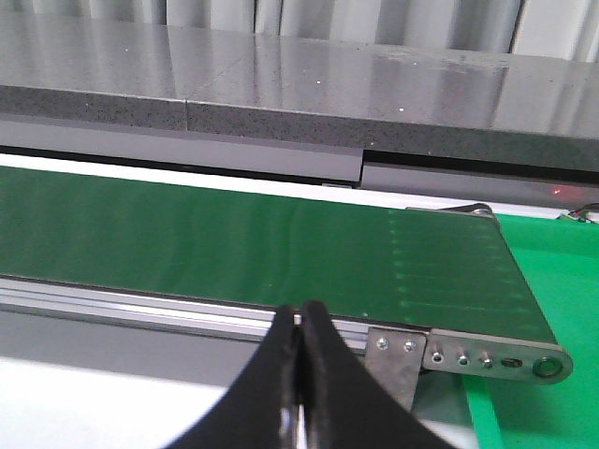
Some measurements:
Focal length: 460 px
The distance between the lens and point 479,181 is 58cm.
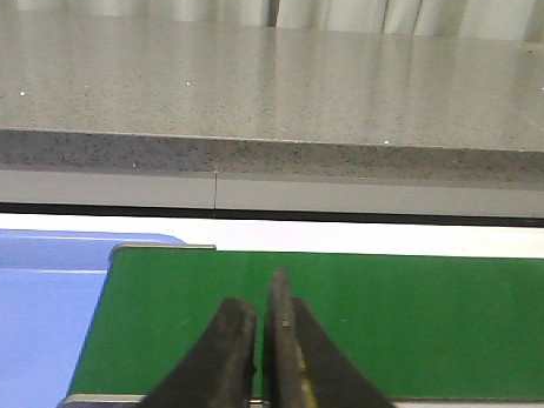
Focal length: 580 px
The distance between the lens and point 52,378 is 40cm.
